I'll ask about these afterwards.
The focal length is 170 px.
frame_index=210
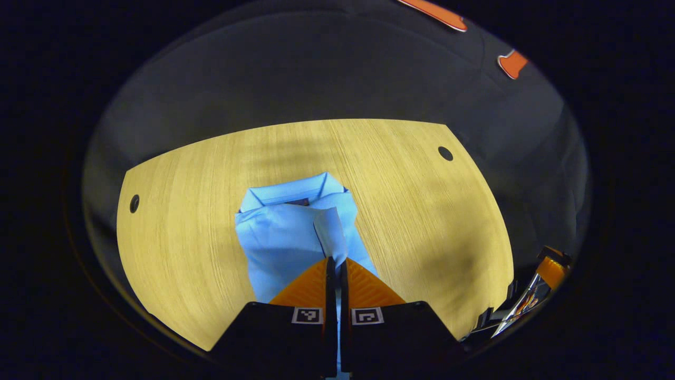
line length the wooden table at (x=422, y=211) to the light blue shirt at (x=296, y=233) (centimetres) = 23.0
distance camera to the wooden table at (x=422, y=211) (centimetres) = 29.1
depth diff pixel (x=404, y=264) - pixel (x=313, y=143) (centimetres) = -8.1
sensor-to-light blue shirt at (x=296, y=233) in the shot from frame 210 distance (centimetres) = 21.6
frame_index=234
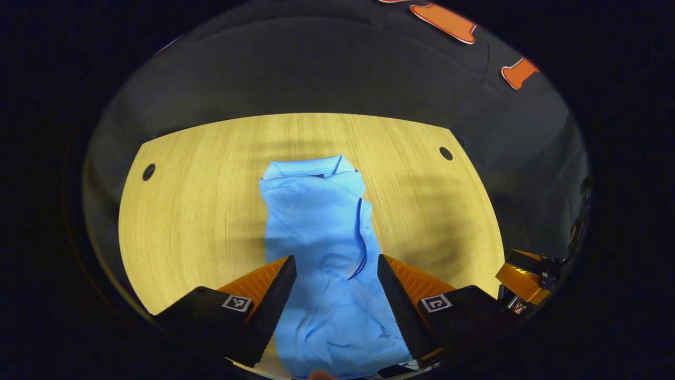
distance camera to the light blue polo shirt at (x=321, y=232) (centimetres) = 25.1
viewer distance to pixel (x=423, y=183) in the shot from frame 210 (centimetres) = 32.1
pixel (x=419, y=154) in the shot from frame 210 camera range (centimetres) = 35.8
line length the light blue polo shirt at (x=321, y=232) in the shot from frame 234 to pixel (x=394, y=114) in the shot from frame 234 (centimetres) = 41.0
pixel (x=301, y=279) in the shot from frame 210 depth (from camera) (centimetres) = 11.0
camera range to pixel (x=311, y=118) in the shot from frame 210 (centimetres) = 33.5
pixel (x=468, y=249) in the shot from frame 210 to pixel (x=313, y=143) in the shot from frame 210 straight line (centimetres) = 42.0
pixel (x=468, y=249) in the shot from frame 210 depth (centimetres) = 26.8
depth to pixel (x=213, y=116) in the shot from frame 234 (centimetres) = 29.5
